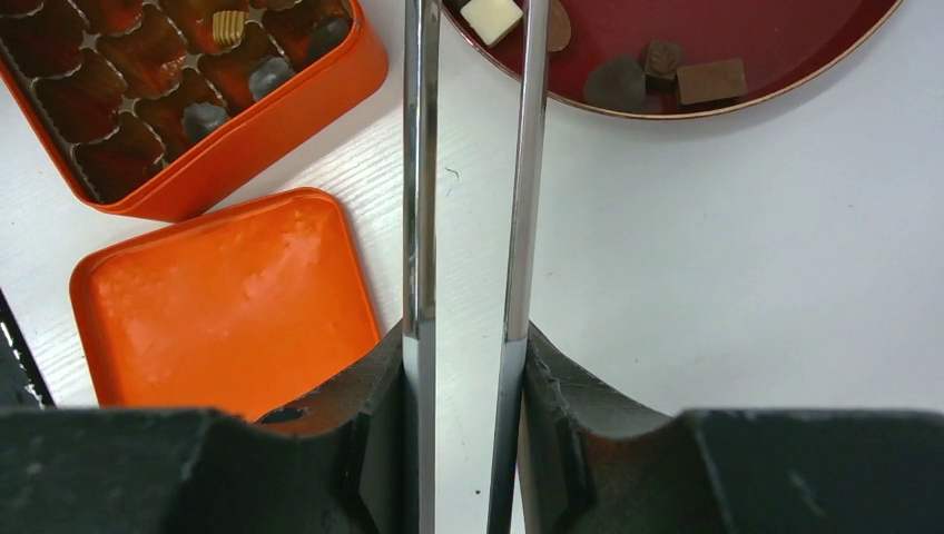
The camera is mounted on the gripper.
In image pixel coordinates, with x growing rightward, does the lid at (220,305) have a larger x value than the chocolate at (713,82)? Answer in JSON. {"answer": "no"}
If a detector's box for the chocolate at (713,82) landed squarely on the lid at (220,305), is the box displaced to the left or right of where it belongs? Answer in JSON. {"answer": "left"}
Sweeping upward from the bottom border of the picture, would the chocolate at (713,82) be reached before the lid at (220,305)? Answer in JSON. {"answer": "no"}
Is a right pan the correct fix for the glossy red plate at (792,38) being off-centre? Answer in JSON. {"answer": "yes"}
